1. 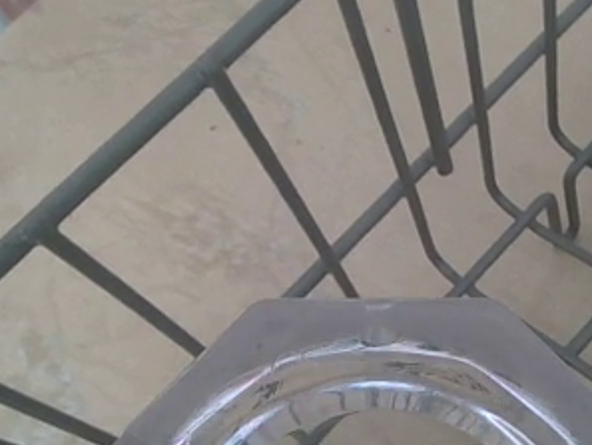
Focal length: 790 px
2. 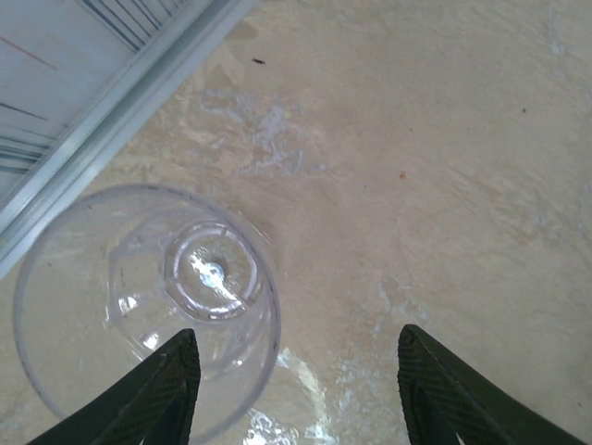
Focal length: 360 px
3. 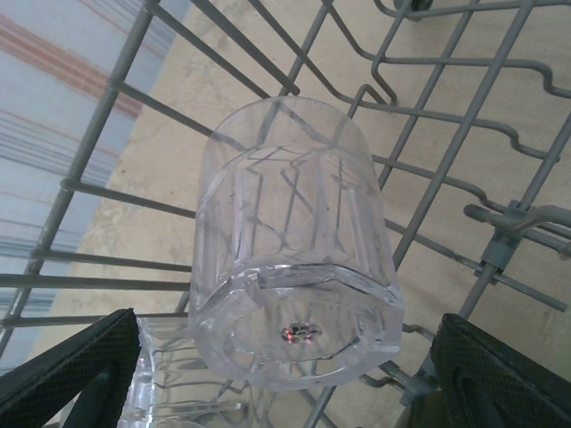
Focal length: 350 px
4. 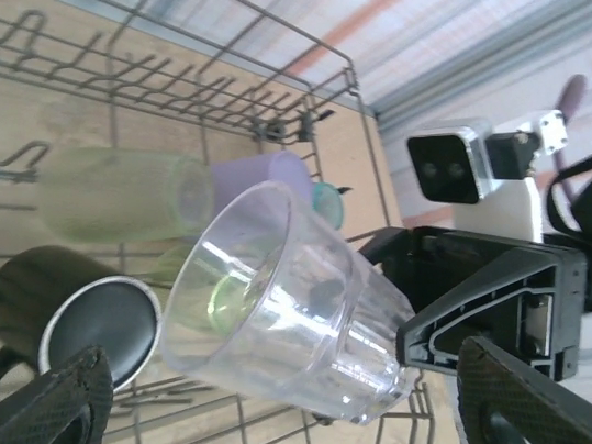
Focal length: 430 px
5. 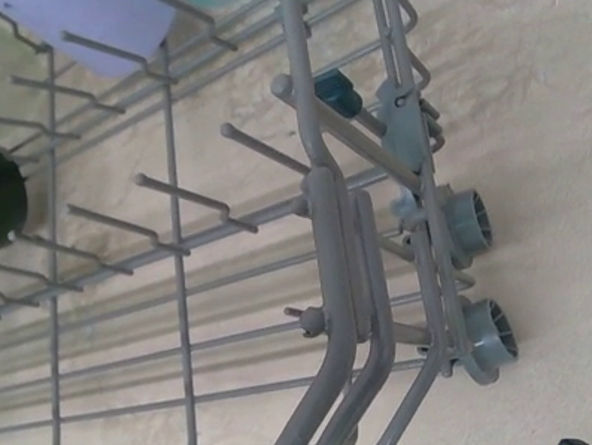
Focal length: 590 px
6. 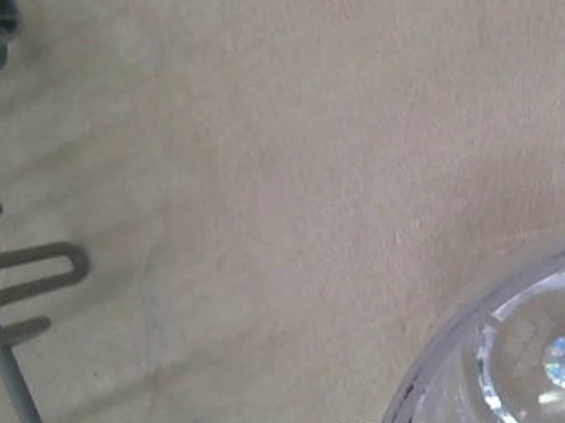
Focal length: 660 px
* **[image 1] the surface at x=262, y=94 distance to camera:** 13.9 inches
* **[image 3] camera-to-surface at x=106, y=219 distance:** 15.8 inches
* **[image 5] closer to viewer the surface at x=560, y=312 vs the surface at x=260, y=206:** The surface at x=560, y=312
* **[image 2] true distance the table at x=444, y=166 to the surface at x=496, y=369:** 4.5 inches
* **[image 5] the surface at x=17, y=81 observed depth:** 14.6 inches
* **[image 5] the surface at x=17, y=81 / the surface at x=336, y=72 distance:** 11.0 inches
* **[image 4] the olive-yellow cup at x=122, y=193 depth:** 13.5 inches
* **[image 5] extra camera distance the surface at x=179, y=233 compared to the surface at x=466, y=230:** 3.8 inches
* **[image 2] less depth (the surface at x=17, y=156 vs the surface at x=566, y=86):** The surface at x=566, y=86
